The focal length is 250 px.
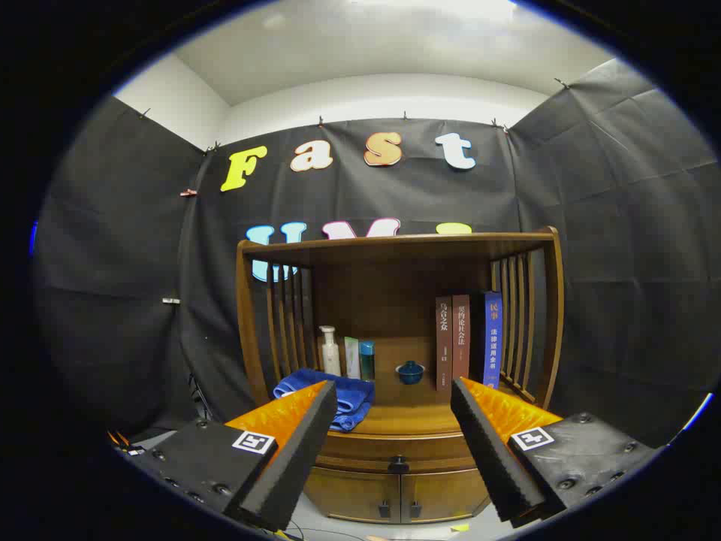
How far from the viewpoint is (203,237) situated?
116.6cm

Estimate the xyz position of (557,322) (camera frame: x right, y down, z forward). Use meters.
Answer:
(0.309, 0.093, 0.289)

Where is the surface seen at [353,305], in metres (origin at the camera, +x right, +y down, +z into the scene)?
(-0.022, 0.118, 0.721)

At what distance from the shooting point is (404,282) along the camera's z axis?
2.285ft

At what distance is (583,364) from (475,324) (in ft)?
2.065

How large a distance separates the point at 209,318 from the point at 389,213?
1.095m

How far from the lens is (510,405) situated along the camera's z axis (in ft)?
0.273

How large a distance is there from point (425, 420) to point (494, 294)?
13.23 inches

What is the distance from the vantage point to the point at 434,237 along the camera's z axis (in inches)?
14.16

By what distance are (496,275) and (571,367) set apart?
62.3 centimetres

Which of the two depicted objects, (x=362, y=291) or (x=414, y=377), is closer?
(x=414, y=377)

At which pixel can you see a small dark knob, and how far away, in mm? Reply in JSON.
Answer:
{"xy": [399, 464], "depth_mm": 296}

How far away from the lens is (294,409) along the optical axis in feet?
0.328

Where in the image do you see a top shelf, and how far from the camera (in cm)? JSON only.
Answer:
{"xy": [399, 244], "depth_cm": 38.7}

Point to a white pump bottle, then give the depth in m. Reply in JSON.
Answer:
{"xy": [330, 352], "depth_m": 0.598}

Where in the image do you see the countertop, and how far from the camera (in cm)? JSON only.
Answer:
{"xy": [417, 417], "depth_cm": 38.9}

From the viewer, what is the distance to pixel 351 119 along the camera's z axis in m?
1.099

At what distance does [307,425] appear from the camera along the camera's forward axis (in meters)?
0.086

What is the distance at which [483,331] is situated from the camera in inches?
18.82

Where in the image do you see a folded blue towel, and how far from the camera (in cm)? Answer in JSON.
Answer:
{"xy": [354, 399], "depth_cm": 40.4}

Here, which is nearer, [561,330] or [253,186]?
[561,330]

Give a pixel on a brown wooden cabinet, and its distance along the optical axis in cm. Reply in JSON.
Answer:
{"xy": [399, 353], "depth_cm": 67.6}
